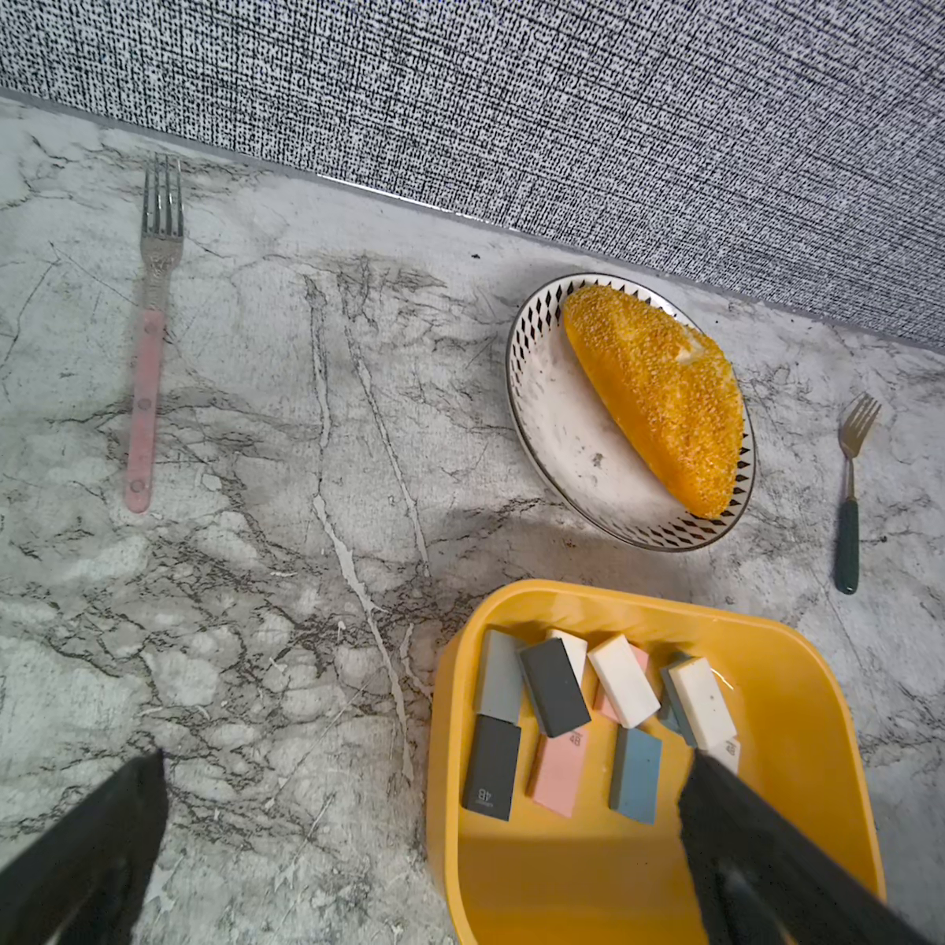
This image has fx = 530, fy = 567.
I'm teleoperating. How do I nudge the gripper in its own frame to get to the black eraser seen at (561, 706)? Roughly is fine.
You'd move 8 cm right, 14 cm down and 14 cm forward.
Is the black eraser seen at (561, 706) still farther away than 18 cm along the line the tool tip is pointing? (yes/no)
No
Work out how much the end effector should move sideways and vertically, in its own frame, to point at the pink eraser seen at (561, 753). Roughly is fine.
The sideways and vertical offset from the gripper's axis to the pink eraser seen at (561, 753) is 8 cm right and 17 cm down.
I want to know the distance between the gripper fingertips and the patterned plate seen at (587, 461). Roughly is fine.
Approximately 31 cm.
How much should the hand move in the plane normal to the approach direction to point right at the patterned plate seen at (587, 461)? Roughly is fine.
It's 12 cm right and 7 cm down.
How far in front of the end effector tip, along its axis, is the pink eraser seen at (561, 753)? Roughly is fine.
I'd say 13 cm.
